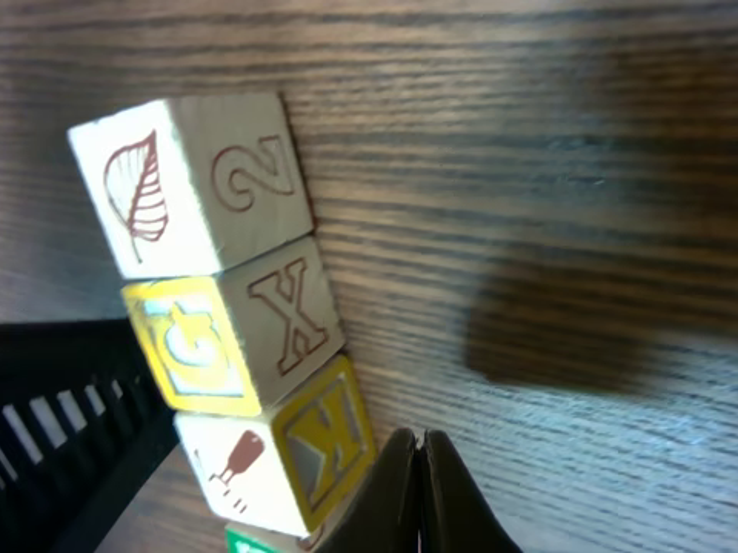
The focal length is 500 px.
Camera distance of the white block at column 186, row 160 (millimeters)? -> 83
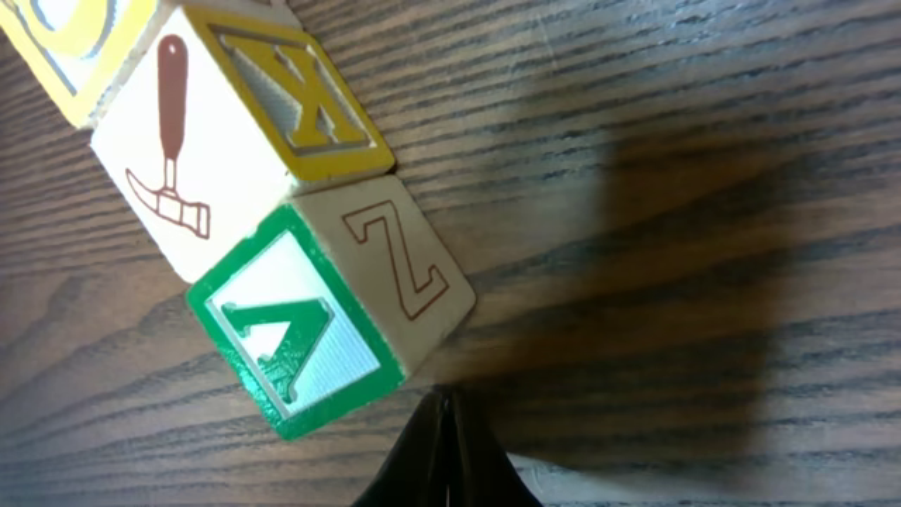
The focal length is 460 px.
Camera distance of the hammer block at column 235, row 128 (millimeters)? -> 64
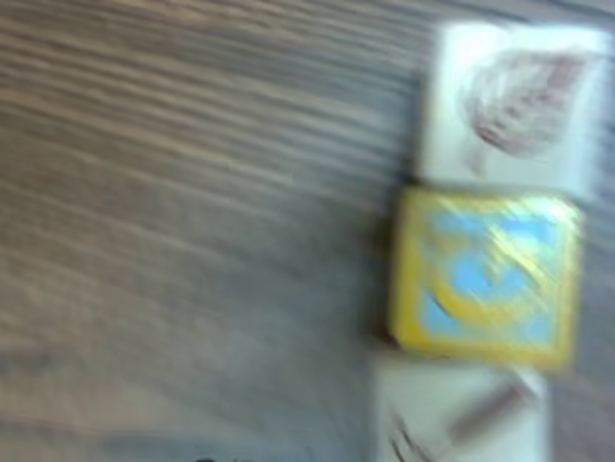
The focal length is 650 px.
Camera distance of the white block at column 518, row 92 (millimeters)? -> 115
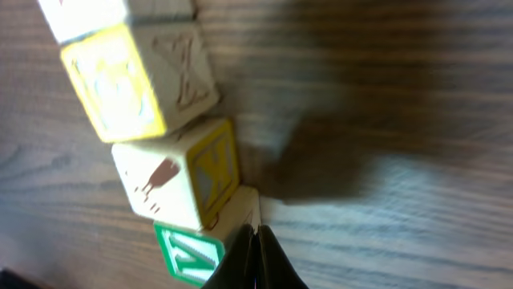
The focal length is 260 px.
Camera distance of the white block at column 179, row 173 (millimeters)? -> 79
